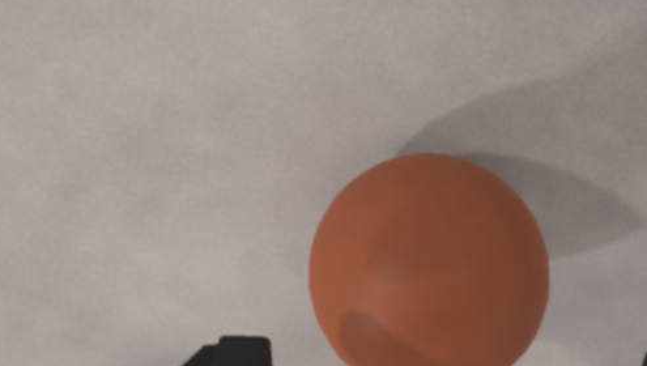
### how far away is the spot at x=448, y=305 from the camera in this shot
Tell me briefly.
The camera is separated from the spot at x=448, y=305 by 0.102m.

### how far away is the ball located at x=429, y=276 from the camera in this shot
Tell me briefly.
The camera is separated from the ball located at x=429, y=276 by 0.102m.

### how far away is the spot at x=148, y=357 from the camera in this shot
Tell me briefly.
The camera is separated from the spot at x=148, y=357 by 0.172m.

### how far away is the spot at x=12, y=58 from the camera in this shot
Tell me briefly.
The camera is separated from the spot at x=12, y=58 by 0.128m.

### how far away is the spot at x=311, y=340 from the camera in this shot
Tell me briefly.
The camera is separated from the spot at x=311, y=340 by 0.166m.

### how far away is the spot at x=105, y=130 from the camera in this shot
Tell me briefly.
The camera is separated from the spot at x=105, y=130 by 0.136m.

